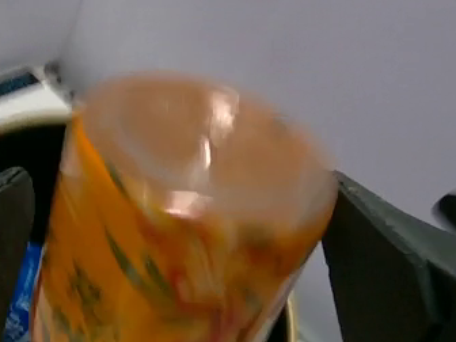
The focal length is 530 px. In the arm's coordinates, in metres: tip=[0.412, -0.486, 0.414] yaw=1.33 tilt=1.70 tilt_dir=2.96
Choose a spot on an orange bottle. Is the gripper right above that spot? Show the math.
Orange bottle: pixel (192, 211)
Going straight down, the gripper lands at: (172, 181)
Error right in the image: about -0.009 m (measured in the arm's xy plane; from this camera angle, the point appears right of the landing spot)
Error up in the image: about -0.036 m
Image right, in the arm's axes = (cos(yaw), sin(yaw)) = (cos(1.33), sin(1.33)) = (0.238, 0.971)
Image up, in the arm's axes = (-sin(yaw), cos(yaw)) = (-0.971, 0.238)
Move = error right * image right + error up * image up = -0.009 * (0.238, 0.971) + (-0.036) * (-0.971, 0.238) = (0.033, -0.017) m
Target = tip + move = (0.412, -0.486) + (0.033, -0.017) = (0.445, -0.503) m
Distance to move = sqrt(0.033^2 + (-0.017)^2) = 0.037 m
Lined up (within 0.02 m)? 0.037 >= 0.02, so no
